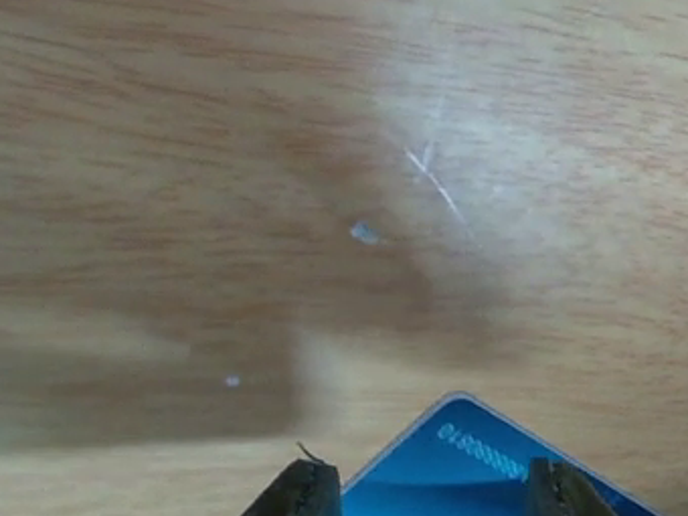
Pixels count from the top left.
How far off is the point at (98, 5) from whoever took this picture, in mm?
Roughly 71 mm from the viewpoint.

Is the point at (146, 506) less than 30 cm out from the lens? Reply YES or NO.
YES

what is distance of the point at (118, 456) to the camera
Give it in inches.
It's 4.0 in away.

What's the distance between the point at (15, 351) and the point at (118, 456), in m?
Just about 0.021 m.

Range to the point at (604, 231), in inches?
Maybe 4.0 in.

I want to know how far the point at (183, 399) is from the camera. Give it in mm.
It's about 100 mm away.

